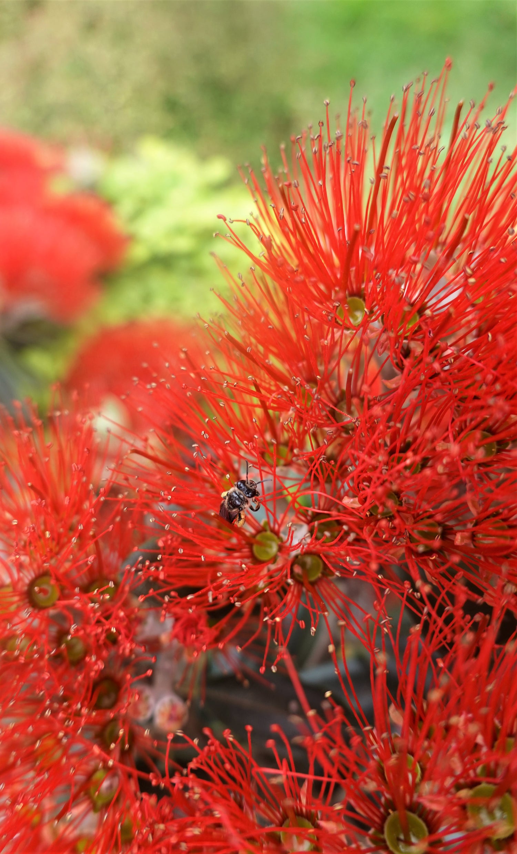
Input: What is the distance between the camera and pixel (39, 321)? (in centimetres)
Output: 31.3 cm
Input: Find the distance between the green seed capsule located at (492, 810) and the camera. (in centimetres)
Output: 9.4 cm
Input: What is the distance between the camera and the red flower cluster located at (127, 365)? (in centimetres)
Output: 27.6 cm
